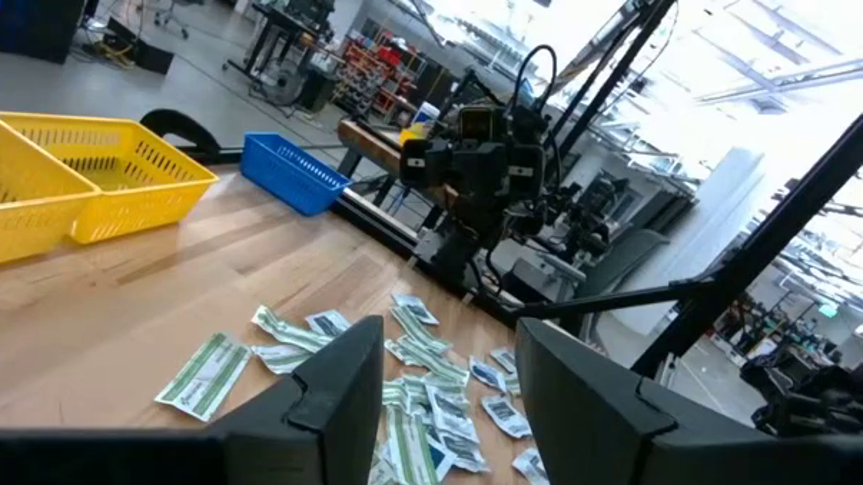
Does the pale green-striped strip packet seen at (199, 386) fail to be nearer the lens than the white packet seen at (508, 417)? no
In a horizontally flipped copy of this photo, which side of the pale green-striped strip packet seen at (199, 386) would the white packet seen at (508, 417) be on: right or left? left
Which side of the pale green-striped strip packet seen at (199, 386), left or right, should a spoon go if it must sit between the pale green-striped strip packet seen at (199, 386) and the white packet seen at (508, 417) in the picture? right
